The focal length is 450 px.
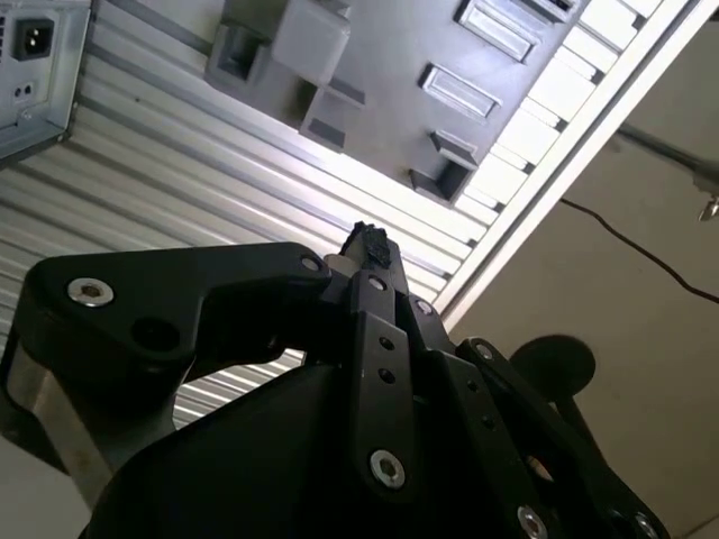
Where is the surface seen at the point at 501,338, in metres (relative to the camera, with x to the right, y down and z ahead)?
(0.483, 0.237, 1.497)

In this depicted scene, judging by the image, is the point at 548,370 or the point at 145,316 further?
the point at 548,370

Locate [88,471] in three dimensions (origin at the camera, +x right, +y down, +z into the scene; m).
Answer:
(-0.038, 0.029, 0.062)

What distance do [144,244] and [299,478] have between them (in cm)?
39.0

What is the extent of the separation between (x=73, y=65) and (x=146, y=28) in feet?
0.196

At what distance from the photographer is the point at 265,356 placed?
0.341 feet

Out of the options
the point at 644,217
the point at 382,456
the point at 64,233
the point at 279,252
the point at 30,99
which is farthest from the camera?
the point at 644,217

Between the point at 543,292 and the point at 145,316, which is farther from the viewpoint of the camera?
the point at 543,292

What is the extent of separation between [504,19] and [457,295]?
239 millimetres

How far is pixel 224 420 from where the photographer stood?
66mm

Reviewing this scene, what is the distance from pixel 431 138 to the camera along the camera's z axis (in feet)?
1.110

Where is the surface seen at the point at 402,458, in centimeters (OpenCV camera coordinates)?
(0.7, 2.8, 6.6)

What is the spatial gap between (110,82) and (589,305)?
57.96 inches

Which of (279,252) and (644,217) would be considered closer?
(279,252)

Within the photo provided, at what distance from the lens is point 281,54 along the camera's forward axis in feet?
0.619

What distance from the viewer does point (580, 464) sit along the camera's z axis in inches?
3.42

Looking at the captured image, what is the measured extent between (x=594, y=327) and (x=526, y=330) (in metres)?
0.233

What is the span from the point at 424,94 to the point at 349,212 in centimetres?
11.4

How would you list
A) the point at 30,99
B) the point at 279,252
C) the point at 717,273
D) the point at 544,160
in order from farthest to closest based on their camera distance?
the point at 717,273 > the point at 544,160 > the point at 30,99 > the point at 279,252

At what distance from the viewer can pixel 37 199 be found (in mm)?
378

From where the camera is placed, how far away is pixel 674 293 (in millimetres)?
1410

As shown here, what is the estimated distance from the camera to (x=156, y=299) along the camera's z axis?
74 millimetres

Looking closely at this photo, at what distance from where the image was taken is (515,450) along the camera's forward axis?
3.07 inches
